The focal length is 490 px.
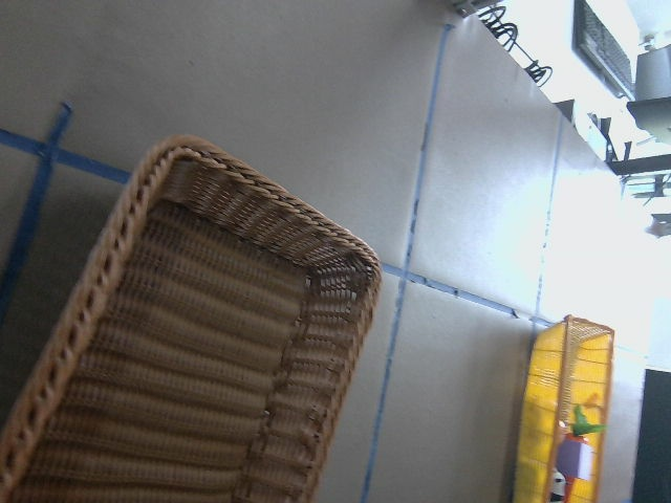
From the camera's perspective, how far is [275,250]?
0.444 metres

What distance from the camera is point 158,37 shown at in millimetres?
378

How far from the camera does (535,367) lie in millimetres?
844

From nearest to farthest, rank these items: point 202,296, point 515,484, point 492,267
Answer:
1. point 202,296
2. point 492,267
3. point 515,484

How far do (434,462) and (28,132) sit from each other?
591 mm

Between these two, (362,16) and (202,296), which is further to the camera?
(362,16)

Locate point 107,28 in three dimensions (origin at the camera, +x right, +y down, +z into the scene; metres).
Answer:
(-0.165, -0.163, 0.350)

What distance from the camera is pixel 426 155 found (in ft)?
2.064

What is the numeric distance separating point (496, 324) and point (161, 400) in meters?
0.553

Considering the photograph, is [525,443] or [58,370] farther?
[525,443]

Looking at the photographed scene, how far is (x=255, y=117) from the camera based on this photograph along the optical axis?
442 mm

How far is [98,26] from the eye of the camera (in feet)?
1.135

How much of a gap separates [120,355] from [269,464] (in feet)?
0.528

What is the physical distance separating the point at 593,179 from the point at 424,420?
2.431ft

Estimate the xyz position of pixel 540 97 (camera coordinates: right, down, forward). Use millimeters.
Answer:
(368, -282, 878)

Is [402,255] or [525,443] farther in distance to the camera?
[525,443]

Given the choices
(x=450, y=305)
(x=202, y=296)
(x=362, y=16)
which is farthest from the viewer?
(x=450, y=305)

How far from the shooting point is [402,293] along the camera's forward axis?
1.958 ft

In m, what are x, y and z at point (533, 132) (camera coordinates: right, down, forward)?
(0.345, -0.213, 0.852)

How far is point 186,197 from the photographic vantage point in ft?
1.219

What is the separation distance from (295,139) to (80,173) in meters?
0.203

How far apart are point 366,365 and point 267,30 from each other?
36.1 cm

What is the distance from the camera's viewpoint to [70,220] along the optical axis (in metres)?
0.331
